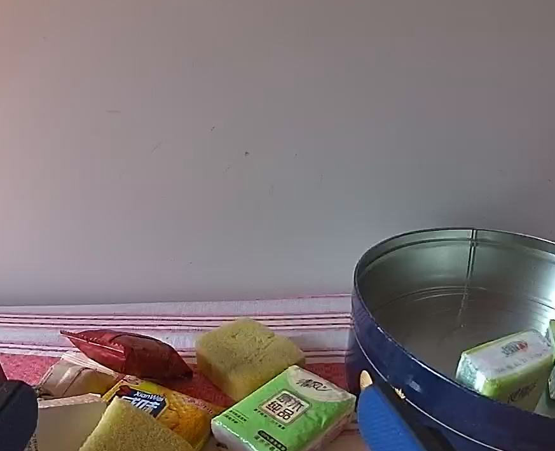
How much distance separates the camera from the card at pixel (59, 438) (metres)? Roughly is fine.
0.14 m
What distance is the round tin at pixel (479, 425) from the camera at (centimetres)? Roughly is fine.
14 cm
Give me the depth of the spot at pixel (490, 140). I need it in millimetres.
342 mm
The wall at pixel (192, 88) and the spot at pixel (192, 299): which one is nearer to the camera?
the wall at pixel (192, 88)
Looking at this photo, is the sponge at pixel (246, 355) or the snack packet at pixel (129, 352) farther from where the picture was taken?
the sponge
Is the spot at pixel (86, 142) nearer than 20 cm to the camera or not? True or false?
false
